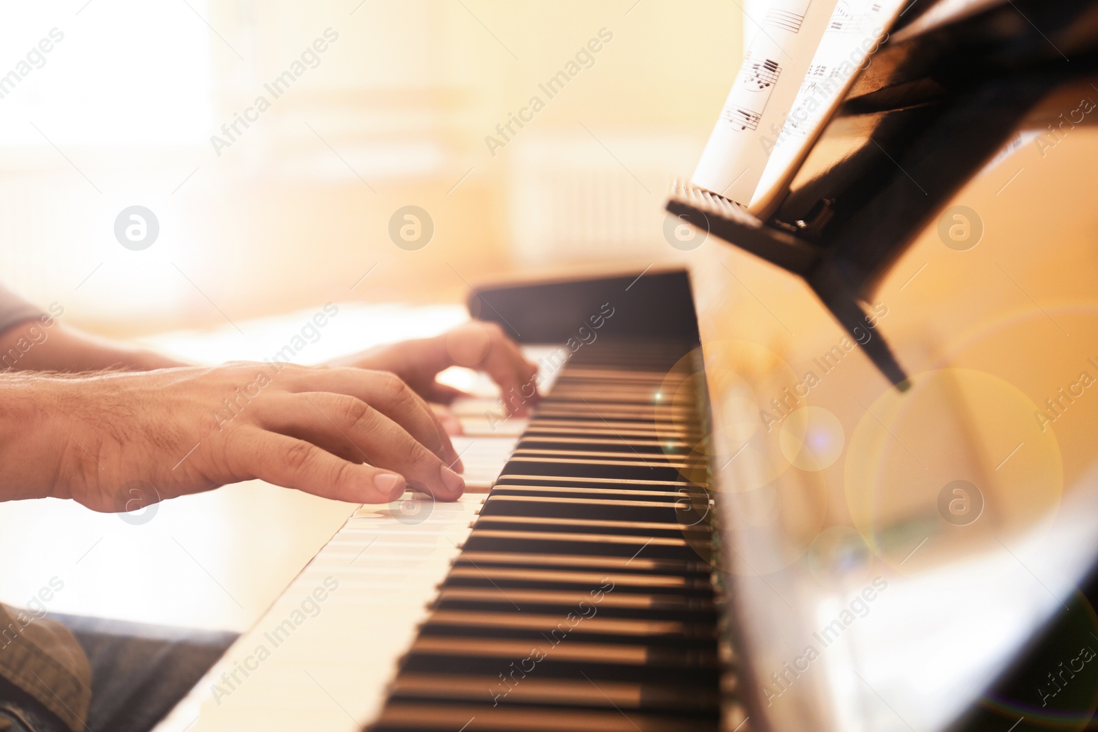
At full length, the black piano key seen at 557,691 measures close to 4 inches.
